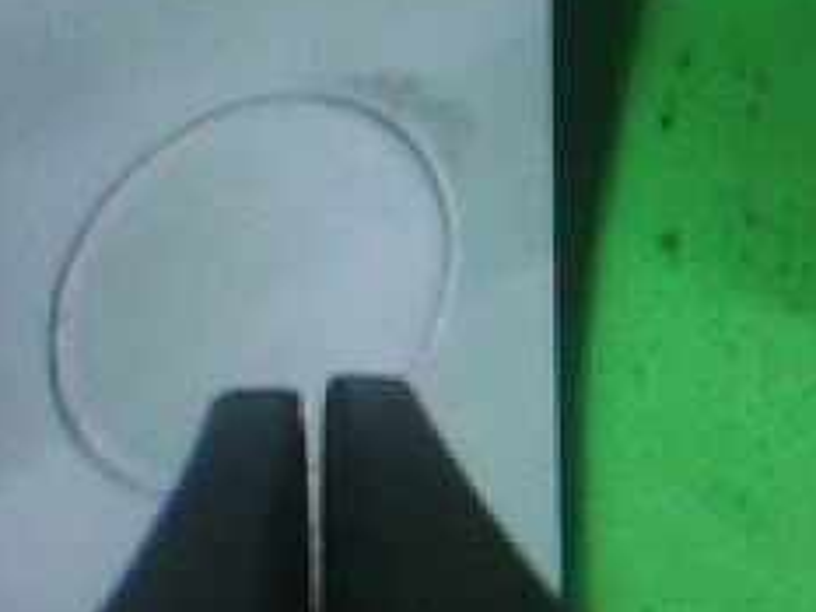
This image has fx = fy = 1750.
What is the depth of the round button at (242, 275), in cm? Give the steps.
Real size ≈ 3.5 cm
Edges: (53, 367), (441, 179)
Apparent size = √((441 - 53)² + (367 - 179)²) = 431 px
Depth = focal length · real size / apparent size = 1750 · 3.5 / 431 = 14.2 cm
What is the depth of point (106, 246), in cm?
13.5
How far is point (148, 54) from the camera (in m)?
0.131
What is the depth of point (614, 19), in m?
0.156
